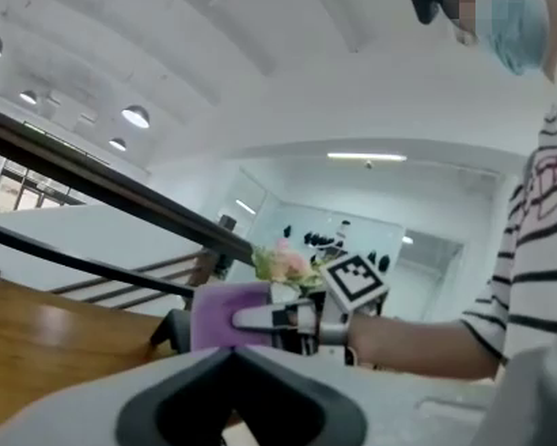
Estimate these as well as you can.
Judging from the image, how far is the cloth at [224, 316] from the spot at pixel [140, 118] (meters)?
4.30
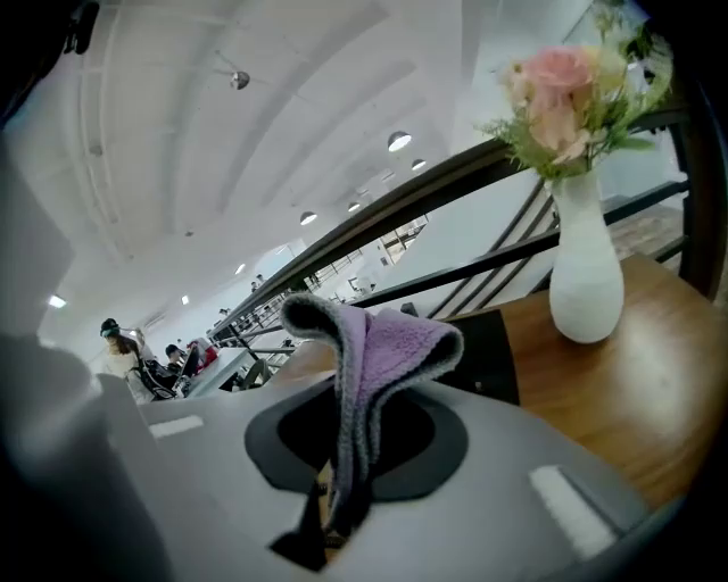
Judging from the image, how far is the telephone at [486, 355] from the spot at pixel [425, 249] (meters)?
1.78
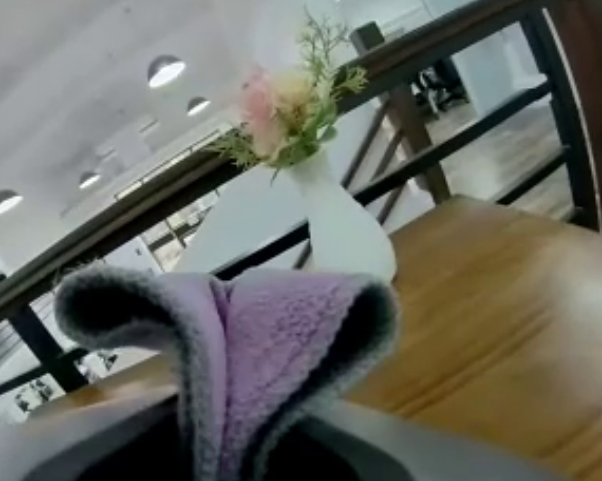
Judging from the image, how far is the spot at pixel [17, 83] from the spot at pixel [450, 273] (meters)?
5.60
